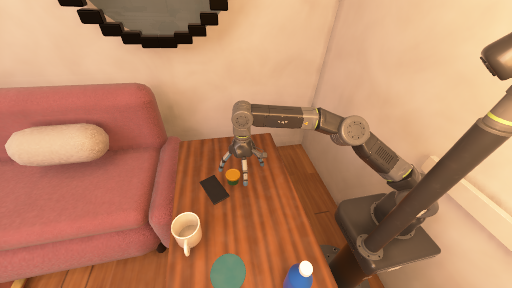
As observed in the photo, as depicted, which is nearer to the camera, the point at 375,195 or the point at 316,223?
the point at 375,195

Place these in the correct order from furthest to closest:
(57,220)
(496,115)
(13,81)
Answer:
1. (13,81)
2. (57,220)
3. (496,115)

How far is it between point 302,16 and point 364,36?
1.611ft

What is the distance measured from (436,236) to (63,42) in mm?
2446

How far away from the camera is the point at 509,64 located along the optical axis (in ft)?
0.963

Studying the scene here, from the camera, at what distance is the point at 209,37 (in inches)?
57.76

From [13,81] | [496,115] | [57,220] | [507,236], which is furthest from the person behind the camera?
[13,81]

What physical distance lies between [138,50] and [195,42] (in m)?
0.404

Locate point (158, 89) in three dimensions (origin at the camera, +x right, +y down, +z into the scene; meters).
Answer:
(-0.799, -0.447, 1.634)

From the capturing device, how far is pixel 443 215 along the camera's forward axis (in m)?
0.944

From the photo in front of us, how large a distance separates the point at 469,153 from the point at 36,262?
1924mm

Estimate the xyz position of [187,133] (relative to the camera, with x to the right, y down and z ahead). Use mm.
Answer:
(-680, -104, 1978)

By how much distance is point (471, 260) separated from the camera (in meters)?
0.854

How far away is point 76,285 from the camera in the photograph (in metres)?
1.271

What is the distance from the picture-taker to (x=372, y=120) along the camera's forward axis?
4.282ft

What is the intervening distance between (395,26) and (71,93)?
1.920m

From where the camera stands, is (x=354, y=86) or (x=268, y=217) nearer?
(x=268, y=217)

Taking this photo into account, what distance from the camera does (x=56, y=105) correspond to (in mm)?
1209

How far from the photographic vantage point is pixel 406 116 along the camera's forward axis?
107.3 cm

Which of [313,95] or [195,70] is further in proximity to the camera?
[313,95]

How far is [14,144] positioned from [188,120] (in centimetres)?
107.1

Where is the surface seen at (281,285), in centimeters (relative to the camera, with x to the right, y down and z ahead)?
(7.8, 43.4, 61.2)

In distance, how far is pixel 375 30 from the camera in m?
1.210
